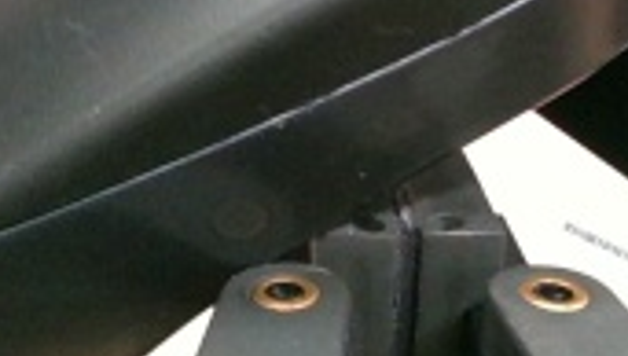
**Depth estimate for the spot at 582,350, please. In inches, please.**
Approx. 3 in

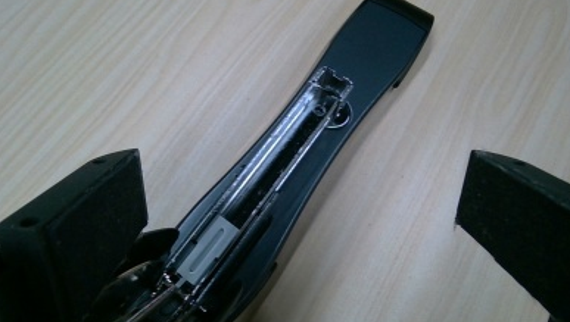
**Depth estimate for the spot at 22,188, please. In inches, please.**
Approx. 7 in

